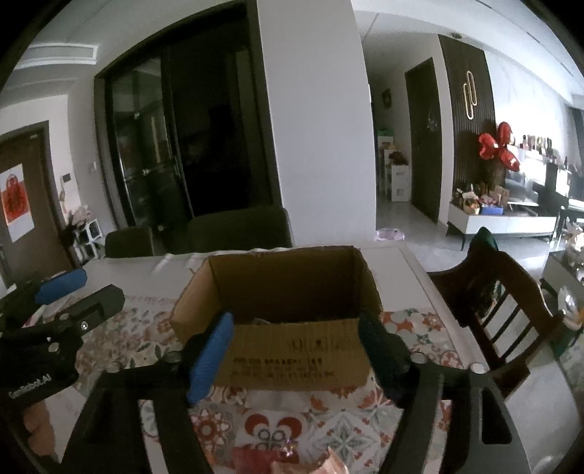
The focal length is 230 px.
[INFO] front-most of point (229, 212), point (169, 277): Point (169, 277).
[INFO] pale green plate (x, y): No pale green plate in this image.
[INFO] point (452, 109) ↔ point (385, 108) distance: 83.7in.
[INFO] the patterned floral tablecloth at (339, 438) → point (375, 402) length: 2.7in.
